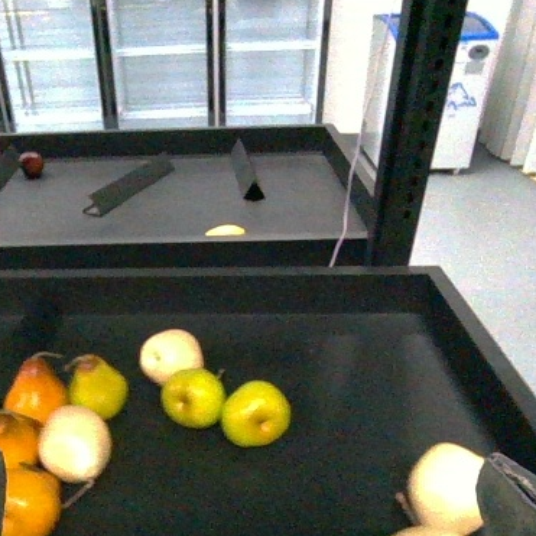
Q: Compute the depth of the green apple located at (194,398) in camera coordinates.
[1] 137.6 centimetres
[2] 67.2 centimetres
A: 2
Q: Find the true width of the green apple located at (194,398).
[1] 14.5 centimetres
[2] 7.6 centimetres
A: 2
